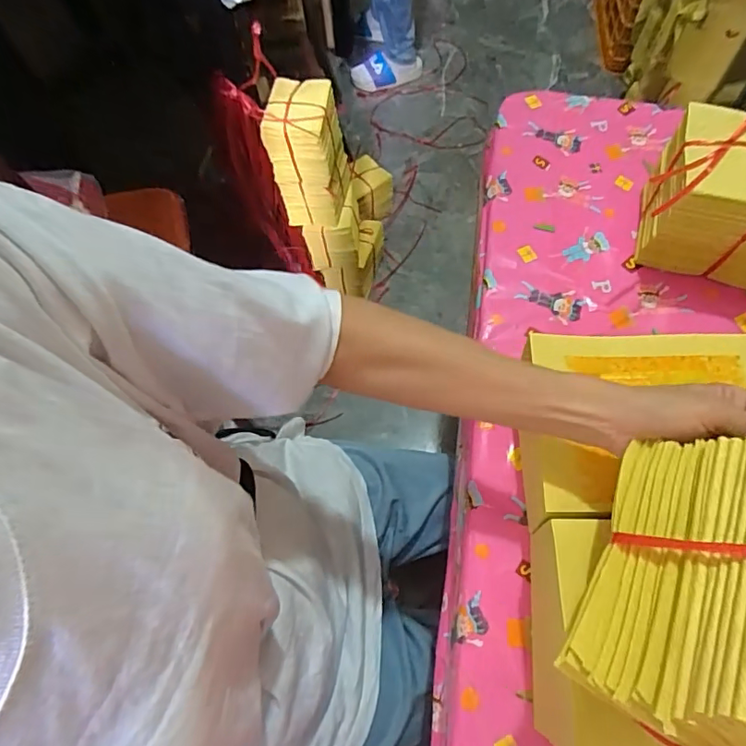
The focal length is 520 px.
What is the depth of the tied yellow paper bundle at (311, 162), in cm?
116.9
